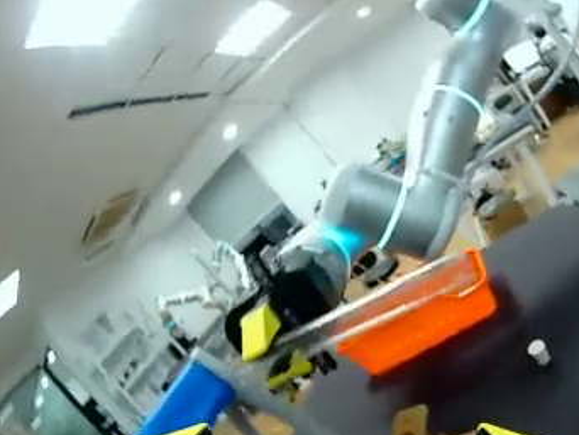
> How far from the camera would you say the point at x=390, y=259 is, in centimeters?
approximately 238.1cm
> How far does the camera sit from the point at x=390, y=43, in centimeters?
approximately 469.5cm
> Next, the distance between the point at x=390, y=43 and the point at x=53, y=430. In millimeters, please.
approximately 7581mm
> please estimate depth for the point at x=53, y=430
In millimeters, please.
approximately 3917mm
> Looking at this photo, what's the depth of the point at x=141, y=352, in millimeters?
approximately 4455mm
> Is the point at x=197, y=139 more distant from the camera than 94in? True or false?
true
